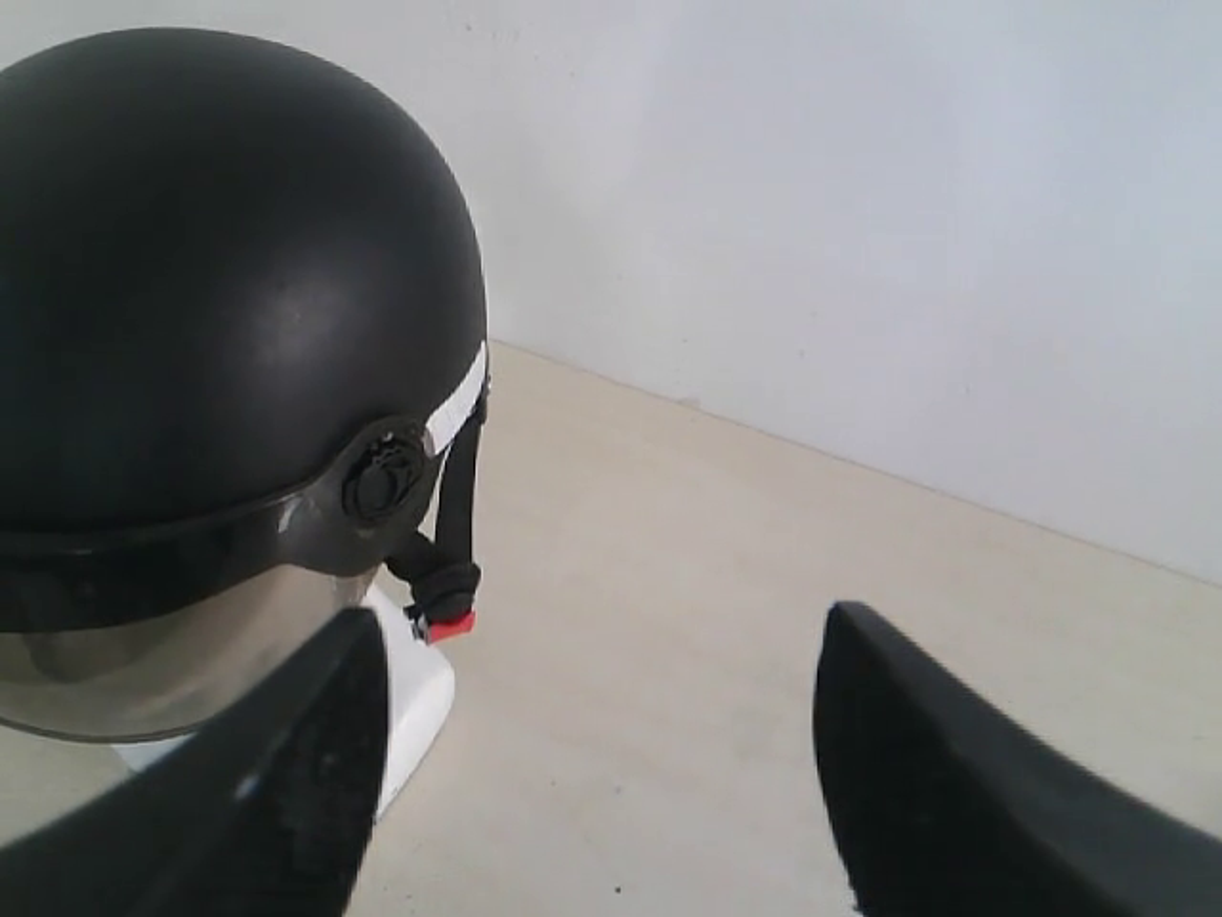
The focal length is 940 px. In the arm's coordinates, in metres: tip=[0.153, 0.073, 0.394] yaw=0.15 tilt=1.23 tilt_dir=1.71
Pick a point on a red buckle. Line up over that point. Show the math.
Red buckle: at (449, 627)
Spot straight below the gripper: below the image
Offset right in the image ≈ -0.057 m
Offset up in the image ≈ 0.209 m
Image right, in the arm's axes = (cos(yaw), sin(yaw)) = (cos(0.15), sin(0.15)) = (0.989, 0.149)
Image up, in the arm's axes = (-sin(yaw), cos(yaw)) = (-0.149, 0.989)
Move = offset right × image right + offset up × image up = -0.057 × (0.989, 0.149) + 0.209 × (-0.149, 0.989) = (-0.088, 0.198) m
Goal = tip + move = (0.153, 0.073) + (-0.088, 0.198) = (0.065, 0.271) m
Distance to move = √((-0.088)² + 0.198²) = 0.217 m
Lined up before the move (within 0.02 m)? 0.217 ≥ 0.02, so no
